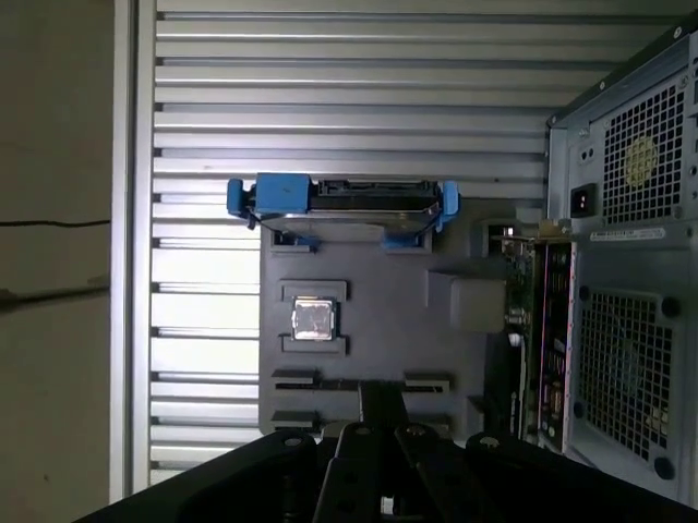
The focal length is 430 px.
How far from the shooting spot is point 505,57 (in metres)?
0.367

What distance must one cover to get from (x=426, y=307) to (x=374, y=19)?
252 millimetres

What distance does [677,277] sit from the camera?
0.211m

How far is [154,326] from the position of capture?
0.377 meters

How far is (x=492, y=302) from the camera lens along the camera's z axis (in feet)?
0.746

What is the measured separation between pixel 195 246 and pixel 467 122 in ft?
0.847

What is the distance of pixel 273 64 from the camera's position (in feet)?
1.219

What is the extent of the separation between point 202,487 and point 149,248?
0.330 m

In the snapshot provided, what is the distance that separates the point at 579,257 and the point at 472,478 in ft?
0.863

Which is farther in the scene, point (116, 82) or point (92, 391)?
point (92, 391)

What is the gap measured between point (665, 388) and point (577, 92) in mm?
261

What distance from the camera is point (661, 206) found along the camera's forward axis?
0.242 metres

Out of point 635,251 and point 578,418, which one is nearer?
point 635,251

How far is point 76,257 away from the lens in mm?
1196

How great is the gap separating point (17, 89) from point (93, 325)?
69.3cm

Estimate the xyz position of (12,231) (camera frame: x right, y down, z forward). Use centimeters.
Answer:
(-95.2, -9.9, 120.2)

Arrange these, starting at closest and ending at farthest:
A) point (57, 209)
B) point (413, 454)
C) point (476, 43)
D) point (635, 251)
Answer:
point (413, 454) → point (635, 251) → point (476, 43) → point (57, 209)

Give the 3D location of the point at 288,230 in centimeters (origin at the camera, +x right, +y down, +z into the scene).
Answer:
(-4.0, -2.4, 28.5)

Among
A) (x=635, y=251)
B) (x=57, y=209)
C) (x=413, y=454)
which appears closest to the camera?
(x=413, y=454)

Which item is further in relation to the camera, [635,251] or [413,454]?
[635,251]

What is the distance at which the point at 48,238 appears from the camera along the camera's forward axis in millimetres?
1199

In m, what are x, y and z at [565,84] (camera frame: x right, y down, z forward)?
(0.185, -0.156, 0.366)

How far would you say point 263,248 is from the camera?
0.366 m
